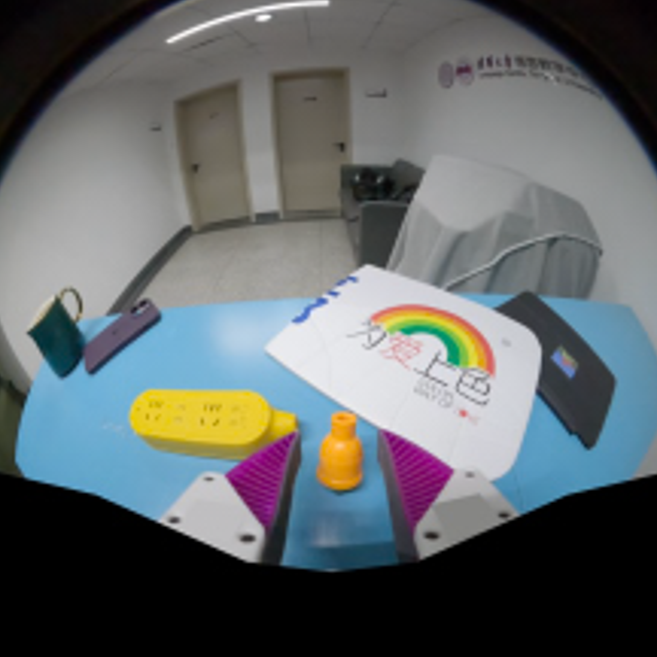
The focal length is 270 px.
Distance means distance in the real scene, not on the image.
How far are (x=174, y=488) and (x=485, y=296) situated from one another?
47.5 cm

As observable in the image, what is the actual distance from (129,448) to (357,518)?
0.239 meters

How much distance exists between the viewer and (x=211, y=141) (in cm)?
250.6

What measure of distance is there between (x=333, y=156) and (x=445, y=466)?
345.7cm

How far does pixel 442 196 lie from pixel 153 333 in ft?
2.628

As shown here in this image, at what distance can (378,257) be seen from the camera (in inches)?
61.56

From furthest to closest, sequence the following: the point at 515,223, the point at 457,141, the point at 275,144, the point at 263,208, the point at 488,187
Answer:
the point at 263,208 → the point at 275,144 → the point at 457,141 → the point at 488,187 → the point at 515,223

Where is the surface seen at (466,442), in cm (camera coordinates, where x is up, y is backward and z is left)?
(-9.8, -19.1, -11.8)

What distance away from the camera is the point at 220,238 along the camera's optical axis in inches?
112.98

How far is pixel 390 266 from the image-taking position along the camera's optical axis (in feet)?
3.994

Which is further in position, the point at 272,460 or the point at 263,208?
the point at 263,208

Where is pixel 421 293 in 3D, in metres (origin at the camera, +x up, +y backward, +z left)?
(0.049, -0.357, -0.130)

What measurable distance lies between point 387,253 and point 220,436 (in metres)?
1.530

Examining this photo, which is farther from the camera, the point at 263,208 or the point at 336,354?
the point at 263,208

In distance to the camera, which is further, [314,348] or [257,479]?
[314,348]

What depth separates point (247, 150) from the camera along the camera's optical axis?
101.11 inches

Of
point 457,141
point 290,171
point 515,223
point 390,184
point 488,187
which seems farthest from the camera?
point 290,171

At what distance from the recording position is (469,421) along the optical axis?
0.205 meters

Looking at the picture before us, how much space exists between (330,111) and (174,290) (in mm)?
2665

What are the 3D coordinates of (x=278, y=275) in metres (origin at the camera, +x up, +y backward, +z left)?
(0.432, -2.106, 0.407)

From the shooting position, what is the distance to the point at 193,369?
0.284 metres

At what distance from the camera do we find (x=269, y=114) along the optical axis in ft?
7.464

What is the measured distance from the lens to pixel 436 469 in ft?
0.330
